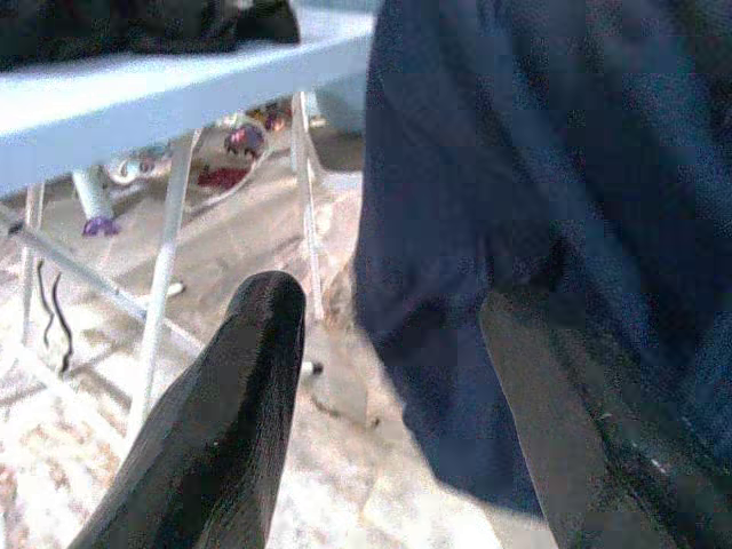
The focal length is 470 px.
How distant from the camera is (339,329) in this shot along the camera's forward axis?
1136 mm

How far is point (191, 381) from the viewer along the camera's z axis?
0.213 ft

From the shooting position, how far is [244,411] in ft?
0.200

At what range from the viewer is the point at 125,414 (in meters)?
0.925

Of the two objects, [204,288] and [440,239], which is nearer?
[440,239]

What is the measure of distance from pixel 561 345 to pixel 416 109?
79mm

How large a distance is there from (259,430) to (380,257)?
109mm

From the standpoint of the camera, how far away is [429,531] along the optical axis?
786 millimetres

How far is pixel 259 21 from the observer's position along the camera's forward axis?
1.601 ft

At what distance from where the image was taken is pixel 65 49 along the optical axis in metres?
0.420

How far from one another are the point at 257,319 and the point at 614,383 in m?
0.056

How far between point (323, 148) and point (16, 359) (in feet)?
2.528

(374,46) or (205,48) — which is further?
(205,48)

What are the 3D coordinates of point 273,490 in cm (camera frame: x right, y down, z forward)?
(-1.6, 3.5, 7.4)

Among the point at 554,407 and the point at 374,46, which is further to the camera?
the point at 374,46

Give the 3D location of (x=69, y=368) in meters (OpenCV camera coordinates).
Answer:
(-0.650, 0.206, 0.999)

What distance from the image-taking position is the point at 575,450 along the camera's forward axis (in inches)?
2.52

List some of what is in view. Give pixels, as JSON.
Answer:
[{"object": "navy garment", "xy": [515, 173]}]
